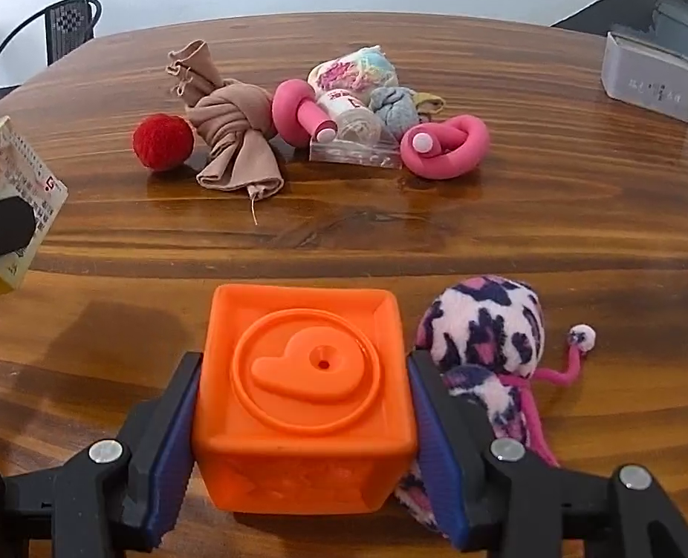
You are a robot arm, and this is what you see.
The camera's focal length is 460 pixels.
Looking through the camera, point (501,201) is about 10 in away.
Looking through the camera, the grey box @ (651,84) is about 14 in away.
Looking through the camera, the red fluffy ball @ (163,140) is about 10 in away.
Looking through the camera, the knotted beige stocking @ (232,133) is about 11 in away.
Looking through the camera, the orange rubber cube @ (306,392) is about 4 in away.
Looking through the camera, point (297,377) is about 4 in away.
